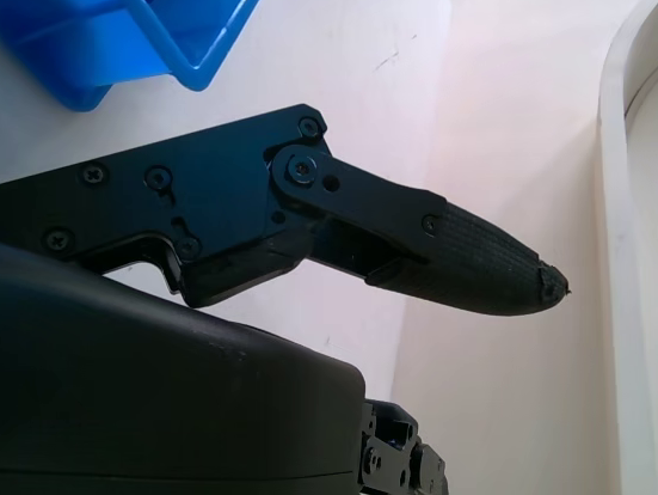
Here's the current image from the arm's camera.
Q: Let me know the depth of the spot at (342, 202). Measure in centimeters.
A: about 9 cm
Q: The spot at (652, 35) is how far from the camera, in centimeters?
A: about 52 cm
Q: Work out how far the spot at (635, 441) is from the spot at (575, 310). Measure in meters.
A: about 0.21 m
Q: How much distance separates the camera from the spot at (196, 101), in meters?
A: about 0.27 m
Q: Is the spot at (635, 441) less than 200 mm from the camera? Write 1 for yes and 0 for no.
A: 0
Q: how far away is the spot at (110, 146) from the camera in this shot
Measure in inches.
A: about 9 in
